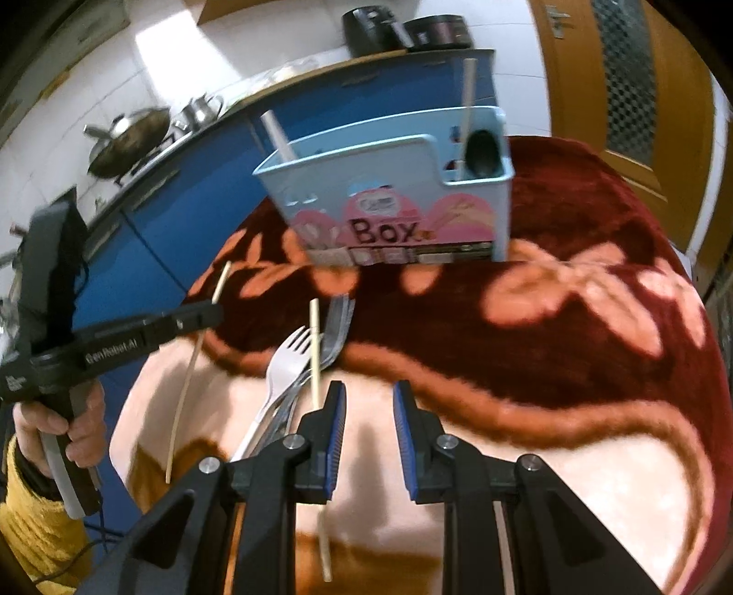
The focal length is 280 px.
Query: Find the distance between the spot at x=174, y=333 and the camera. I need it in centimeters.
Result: 14.3
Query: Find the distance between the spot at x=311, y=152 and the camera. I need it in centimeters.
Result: 23.2
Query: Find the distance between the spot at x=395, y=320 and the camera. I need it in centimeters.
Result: 19.1
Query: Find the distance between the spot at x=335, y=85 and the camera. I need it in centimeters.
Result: 64.1
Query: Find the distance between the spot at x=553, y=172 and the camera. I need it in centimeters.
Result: 26.4
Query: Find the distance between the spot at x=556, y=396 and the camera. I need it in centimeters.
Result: 12.0
